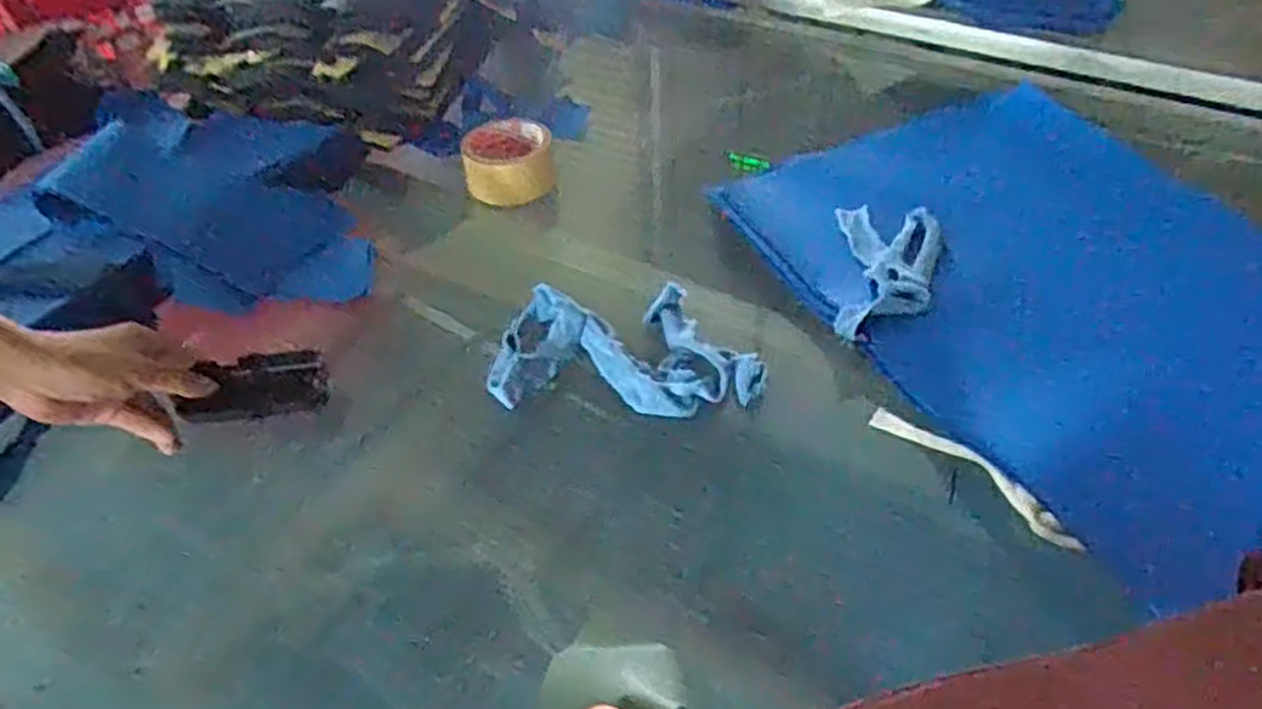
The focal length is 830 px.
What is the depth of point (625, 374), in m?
0.669
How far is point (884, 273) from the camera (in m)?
0.694
